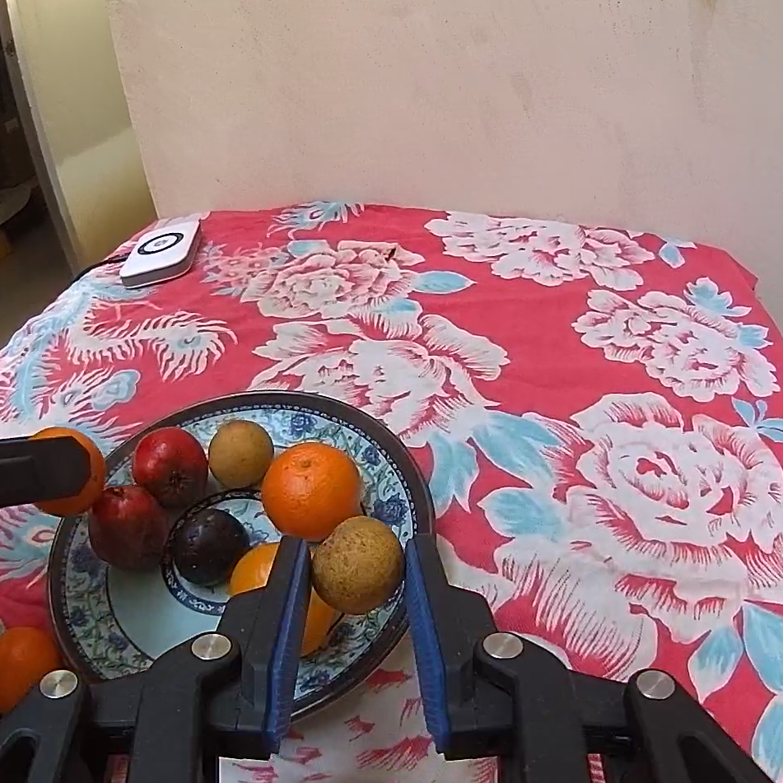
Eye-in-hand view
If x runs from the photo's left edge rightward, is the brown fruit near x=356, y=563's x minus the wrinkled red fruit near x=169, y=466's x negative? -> no
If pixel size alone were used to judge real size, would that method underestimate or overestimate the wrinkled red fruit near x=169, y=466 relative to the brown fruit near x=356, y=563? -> underestimate
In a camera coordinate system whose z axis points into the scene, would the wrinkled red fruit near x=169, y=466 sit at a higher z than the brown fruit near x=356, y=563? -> yes
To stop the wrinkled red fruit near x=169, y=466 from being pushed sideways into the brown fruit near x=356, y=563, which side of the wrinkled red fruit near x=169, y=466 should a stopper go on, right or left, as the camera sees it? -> right
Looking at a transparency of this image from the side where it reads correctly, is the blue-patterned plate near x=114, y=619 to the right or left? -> left
